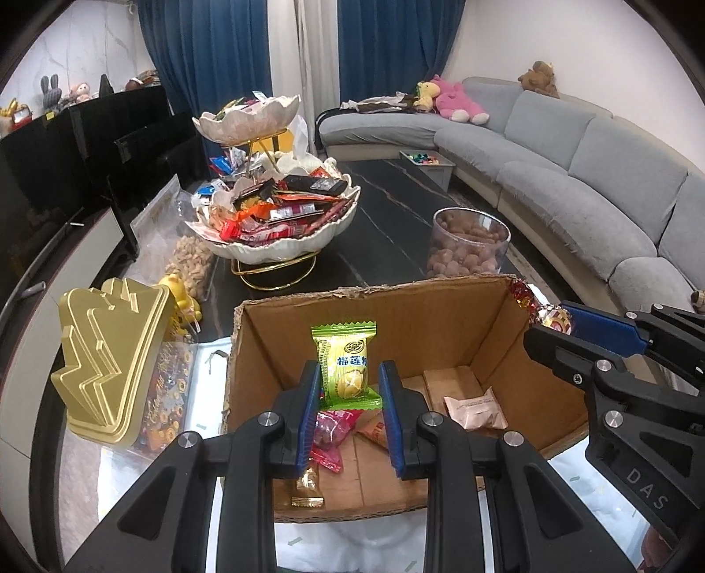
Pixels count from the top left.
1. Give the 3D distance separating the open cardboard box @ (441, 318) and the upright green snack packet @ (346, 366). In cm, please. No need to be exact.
14 centimeters
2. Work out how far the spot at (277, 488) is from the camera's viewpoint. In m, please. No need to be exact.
0.18 meters
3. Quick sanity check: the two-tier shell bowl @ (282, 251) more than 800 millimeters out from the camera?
no
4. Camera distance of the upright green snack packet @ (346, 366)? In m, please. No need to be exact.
0.11 meters
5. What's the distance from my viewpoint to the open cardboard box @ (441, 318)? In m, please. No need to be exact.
0.23 meters
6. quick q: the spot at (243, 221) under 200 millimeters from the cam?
no
